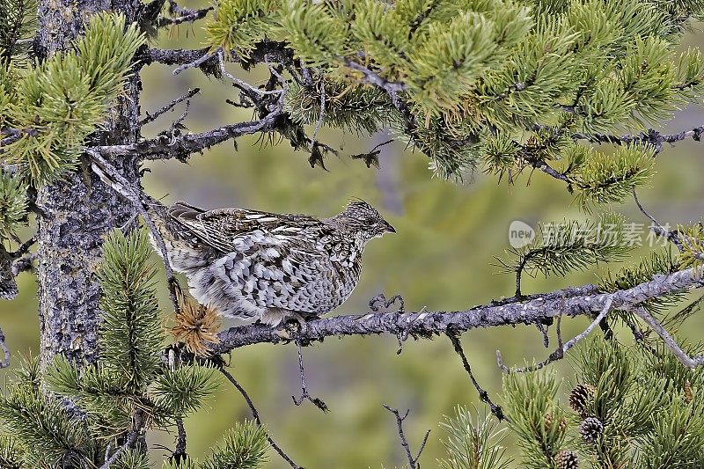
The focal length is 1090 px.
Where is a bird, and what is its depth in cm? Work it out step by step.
Position in the image: (267, 258)
Opposite edges: (155, 249), (361, 263)
Size in the image = sqrt((361 - 155)^2 + (263 - 249)^2) = 206 px
Actual size ≈ 33.1 cm
Distance from the camera = focal length * actual size / size in the image = 1090 * 33.1 / 206 = 175.1 cm
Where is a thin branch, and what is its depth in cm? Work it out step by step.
Position in the image: (189, 140)
Opposite edges: (92, 150), (275, 122)
Size in the image = sqrt((275 - 92)^2 + (150 - 122)^2) = 185 px
Actual size ≈ 27.5 cm
Distance from the camera = focal length * actual size / size in the image = 1090 * 27.5 / 185 = 162.0 cm
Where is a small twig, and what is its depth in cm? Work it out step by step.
Position in the image: (138, 205)
Opposite edges: (92, 149), (179, 309)
Size in the image = sqrt((179 - 92)^2 + (309 - 149)^2) = 182 px
Actual size ≈ 23.3 cm
Distance from the camera = focal length * actual size / size in the image = 1090 * 23.3 / 182 = 139.5 cm
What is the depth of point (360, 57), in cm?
123.6
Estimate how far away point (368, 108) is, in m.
1.614
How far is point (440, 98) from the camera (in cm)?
122.5
